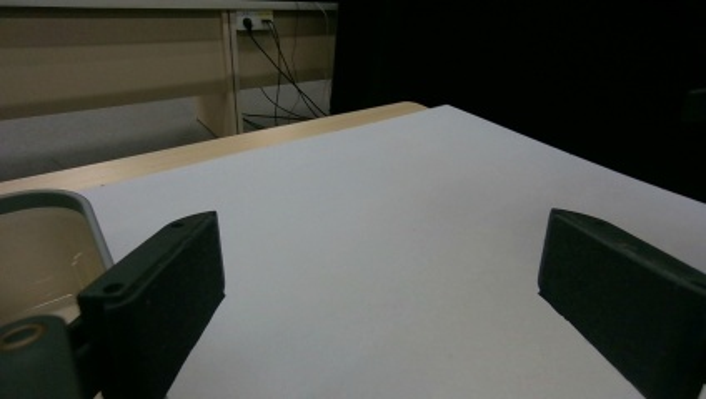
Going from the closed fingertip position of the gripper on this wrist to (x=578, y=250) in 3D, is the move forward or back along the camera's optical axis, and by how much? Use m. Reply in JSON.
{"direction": "back", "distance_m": 0.032}

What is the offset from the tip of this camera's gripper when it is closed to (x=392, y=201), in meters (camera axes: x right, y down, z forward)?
(0.037, -0.005, 0.315)

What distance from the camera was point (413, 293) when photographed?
0.311 meters

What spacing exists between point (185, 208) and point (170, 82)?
1.454m

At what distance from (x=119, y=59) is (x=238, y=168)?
134.7 centimetres

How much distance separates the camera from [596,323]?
7.7 centimetres

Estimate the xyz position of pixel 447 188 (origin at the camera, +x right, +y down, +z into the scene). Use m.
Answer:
(0.120, -0.014, 0.461)

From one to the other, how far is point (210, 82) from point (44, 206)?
161.7 centimetres

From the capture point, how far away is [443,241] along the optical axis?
0.372m

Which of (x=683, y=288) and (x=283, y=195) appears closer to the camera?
(x=683, y=288)

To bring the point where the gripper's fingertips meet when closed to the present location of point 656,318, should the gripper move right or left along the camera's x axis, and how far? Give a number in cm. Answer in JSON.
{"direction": "right", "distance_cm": 4.6}

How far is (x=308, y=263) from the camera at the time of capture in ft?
1.089

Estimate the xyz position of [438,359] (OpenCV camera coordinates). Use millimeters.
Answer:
(62, 116, 260)

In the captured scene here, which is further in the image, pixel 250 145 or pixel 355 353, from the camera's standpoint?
pixel 250 145

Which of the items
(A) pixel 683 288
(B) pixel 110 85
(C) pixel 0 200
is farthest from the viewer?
(B) pixel 110 85

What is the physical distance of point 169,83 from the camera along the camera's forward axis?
1.584 meters

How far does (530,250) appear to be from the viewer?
369mm

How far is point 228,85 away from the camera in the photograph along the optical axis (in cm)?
171.2

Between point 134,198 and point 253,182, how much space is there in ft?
0.424

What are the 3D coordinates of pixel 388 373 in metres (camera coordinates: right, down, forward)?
(0.025, 0.120, 0.250)

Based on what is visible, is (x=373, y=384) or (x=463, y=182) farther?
(x=463, y=182)

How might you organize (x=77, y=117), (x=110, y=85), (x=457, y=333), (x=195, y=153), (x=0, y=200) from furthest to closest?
(x=77, y=117) → (x=110, y=85) → (x=195, y=153) → (x=457, y=333) → (x=0, y=200)

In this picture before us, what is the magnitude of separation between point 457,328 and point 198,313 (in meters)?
0.249

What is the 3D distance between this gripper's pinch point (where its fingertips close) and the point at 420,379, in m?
0.181

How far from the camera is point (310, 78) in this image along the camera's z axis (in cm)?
194.8

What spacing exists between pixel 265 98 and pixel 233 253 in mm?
1877

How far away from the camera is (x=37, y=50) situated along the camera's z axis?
4.096 ft
